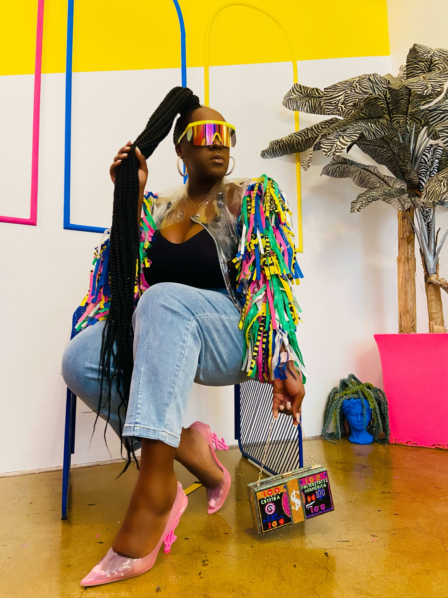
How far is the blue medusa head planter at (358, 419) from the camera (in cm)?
187.0
